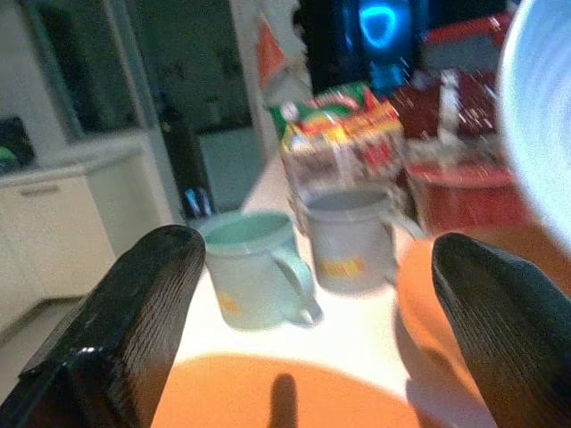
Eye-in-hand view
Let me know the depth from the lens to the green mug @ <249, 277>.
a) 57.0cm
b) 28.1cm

b

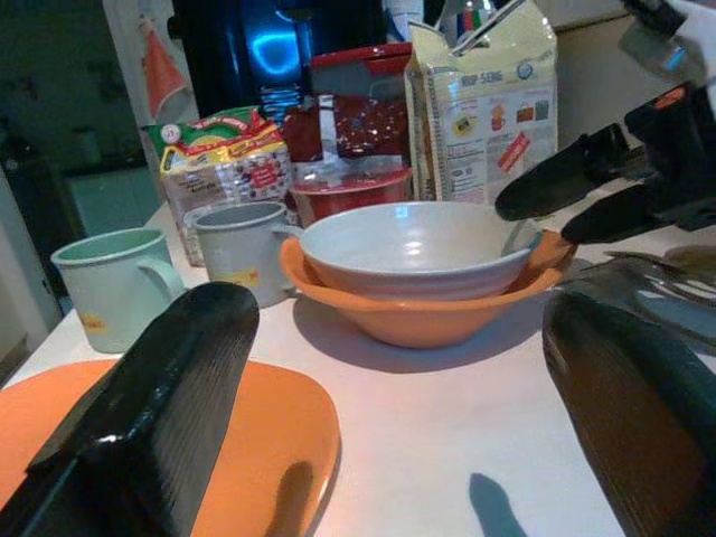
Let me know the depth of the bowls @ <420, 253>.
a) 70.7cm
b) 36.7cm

b

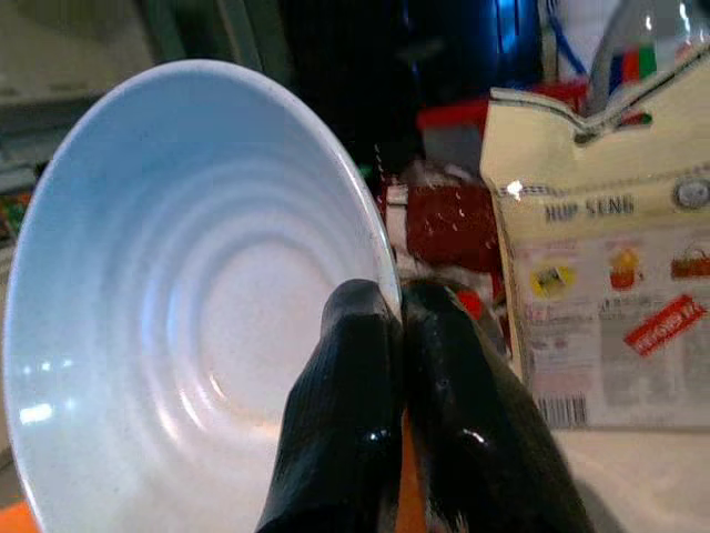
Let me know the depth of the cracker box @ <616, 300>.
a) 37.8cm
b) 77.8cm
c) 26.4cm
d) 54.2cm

c

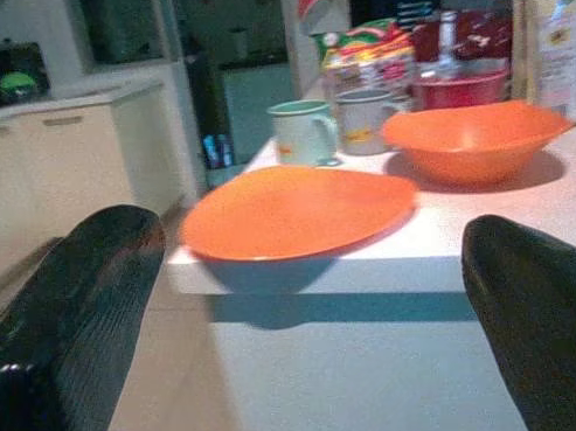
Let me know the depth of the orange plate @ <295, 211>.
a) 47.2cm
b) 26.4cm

a

